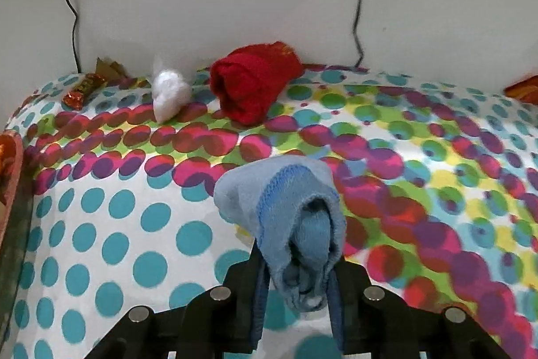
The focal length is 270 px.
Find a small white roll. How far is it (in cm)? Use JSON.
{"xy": [170, 93], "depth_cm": 21.6}
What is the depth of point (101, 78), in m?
0.29
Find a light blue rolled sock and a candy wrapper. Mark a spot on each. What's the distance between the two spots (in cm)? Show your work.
Light blue rolled sock: pixel (294, 222), depth ≈ 7.9 cm
Candy wrapper: pixel (84, 89), depth ≈ 26.6 cm
Gap in the image plane ≈ 30.5 cm
Depth gap = 26.6 - 7.9 = 18.7 cm
Straight-line distance = √(gap in the image plane² + depth gap²) = √(30.5² + 18.7²) = 35.8 cm
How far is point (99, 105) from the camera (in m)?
0.26
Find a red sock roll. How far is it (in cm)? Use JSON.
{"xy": [252, 85], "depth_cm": 20.3}
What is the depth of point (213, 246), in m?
0.16
